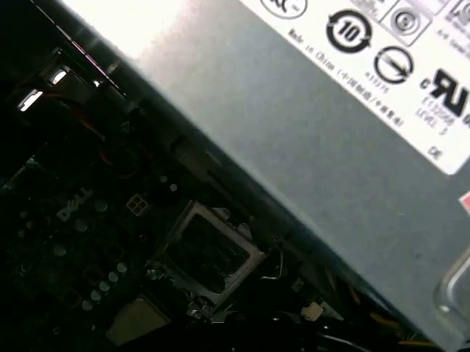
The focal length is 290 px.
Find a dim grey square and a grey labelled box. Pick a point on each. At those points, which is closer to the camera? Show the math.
Dim grey square: at (136, 320), depth ≈ 16.9 cm
Grey labelled box: at (330, 147), depth ≈ 4.2 cm
Depths: 4.2 < 16.9
Answer: grey labelled box
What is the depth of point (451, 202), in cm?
4.1
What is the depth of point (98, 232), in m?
0.179
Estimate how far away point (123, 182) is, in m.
0.182
